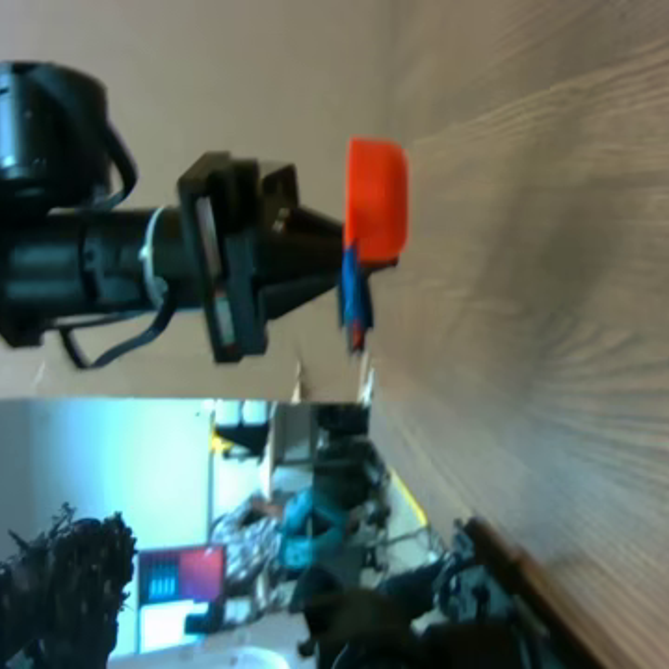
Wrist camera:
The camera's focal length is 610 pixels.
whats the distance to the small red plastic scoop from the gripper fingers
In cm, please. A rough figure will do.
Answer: 22 cm
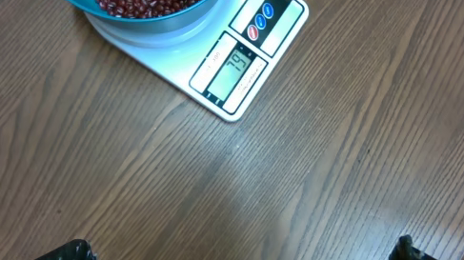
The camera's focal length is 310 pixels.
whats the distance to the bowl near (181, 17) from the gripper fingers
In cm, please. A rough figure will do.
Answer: 21 cm
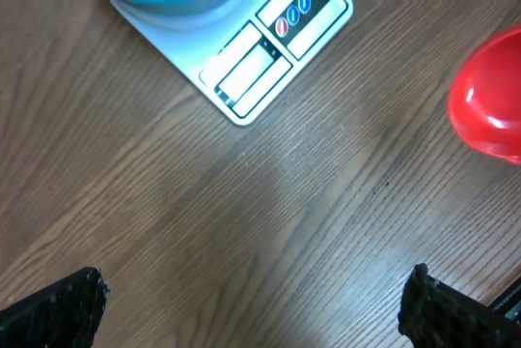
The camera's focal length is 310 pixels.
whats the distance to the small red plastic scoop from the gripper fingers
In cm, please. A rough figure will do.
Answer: 15 cm
